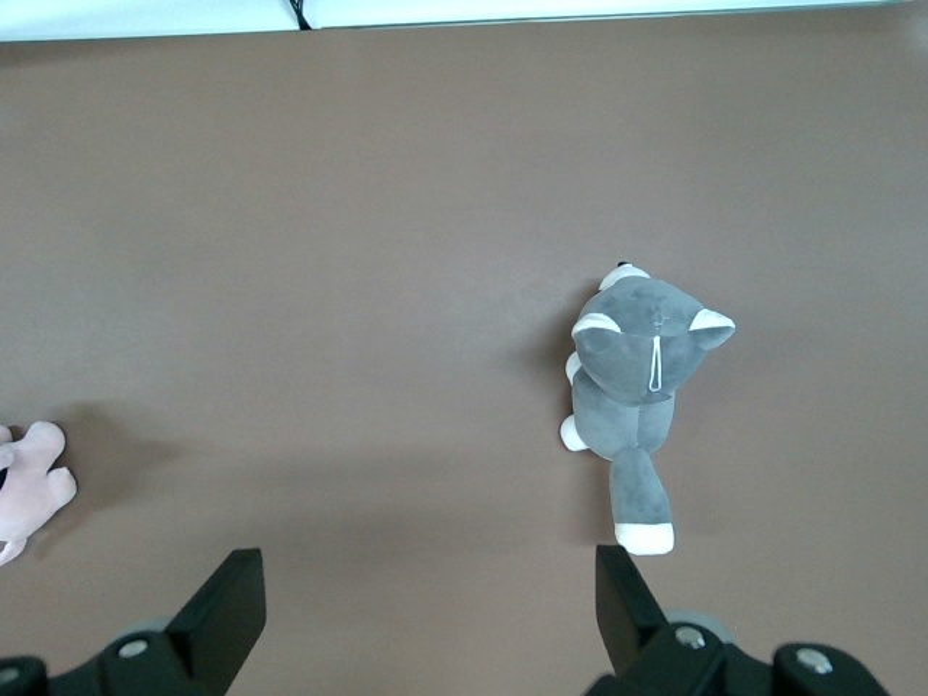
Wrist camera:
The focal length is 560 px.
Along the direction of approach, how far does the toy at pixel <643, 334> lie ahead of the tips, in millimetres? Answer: Approximately 315 millimetres.
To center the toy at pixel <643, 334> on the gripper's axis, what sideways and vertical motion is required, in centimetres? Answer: Go 16.2 centimetres to the right and 3.7 centimetres up.
